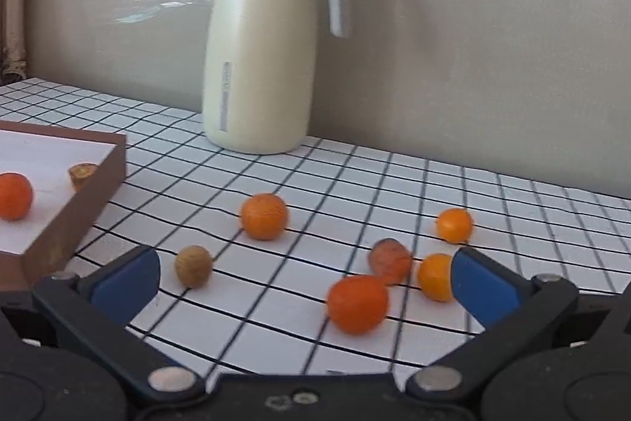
If pixel rows were numbered from the bottom of the photo upward, which of the small orange near [434, 276] or the cream jug would sit on a lower-numbered row? Return JSON. -> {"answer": "the small orange"}
With x counting up from the image's left edge, would assigning the small orange near [434, 276]'s x to the cream jug by mistake give an x that is too large or too small? Return JSON. -> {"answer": "too large"}
If this photo were cut into a left photo and a right photo, which one, right or left, would the small orange near [434, 276] mostly fit into? Return JSON. -> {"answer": "right"}
Would an on-camera flash light the cream jug more strongly than the small orange near [434, 276]? Return JSON. -> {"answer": "no"}
If a scanner read this picture from top to bottom, which of the cream jug or the small orange near [434, 276] would get scanned first? Return JSON. -> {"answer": "the cream jug"}
